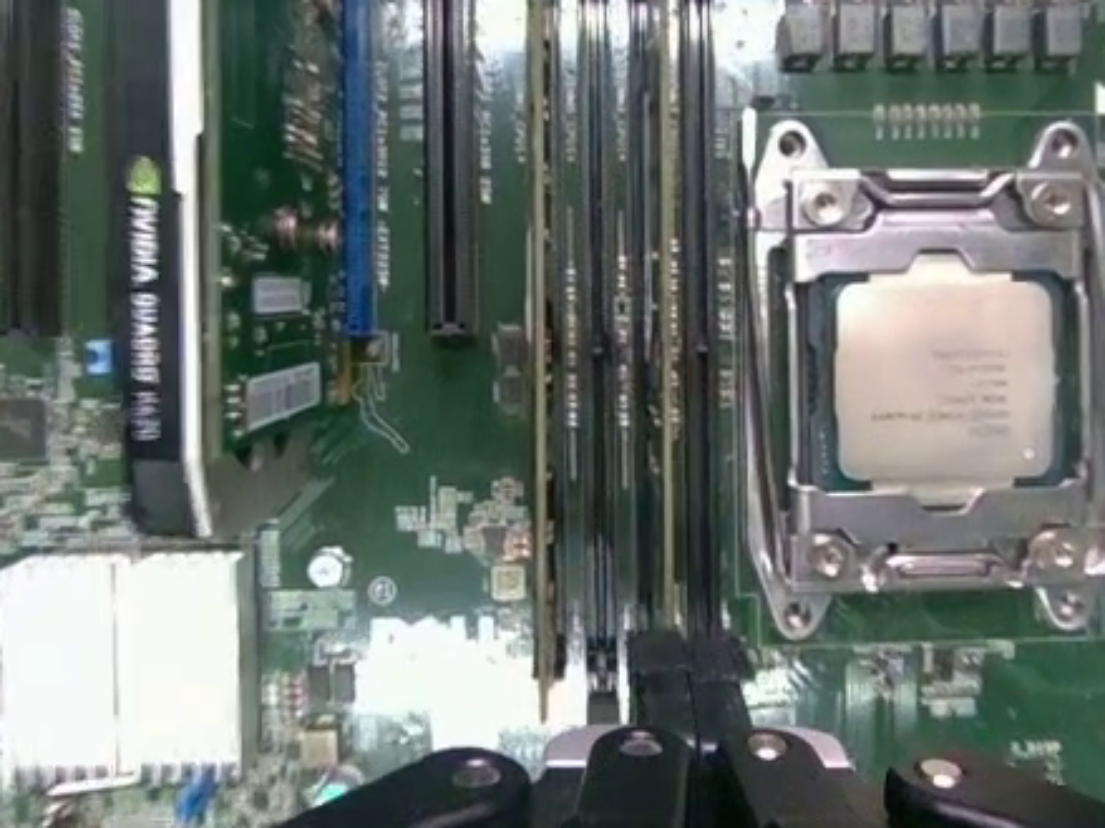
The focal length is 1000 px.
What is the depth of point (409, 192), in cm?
19.9
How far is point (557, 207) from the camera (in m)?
0.198
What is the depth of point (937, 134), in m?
0.202
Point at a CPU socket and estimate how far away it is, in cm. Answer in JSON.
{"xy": [940, 381], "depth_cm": 19.4}
